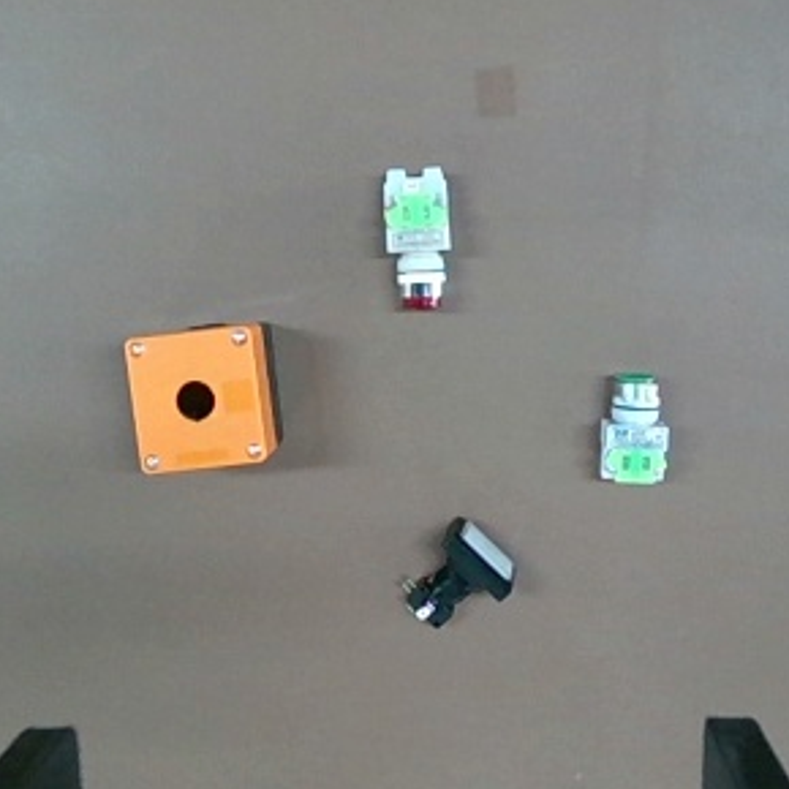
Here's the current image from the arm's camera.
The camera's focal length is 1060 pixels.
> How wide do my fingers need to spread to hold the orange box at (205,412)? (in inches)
Maybe 3.1 inches.
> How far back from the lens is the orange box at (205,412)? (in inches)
I'd say 23.4 inches.
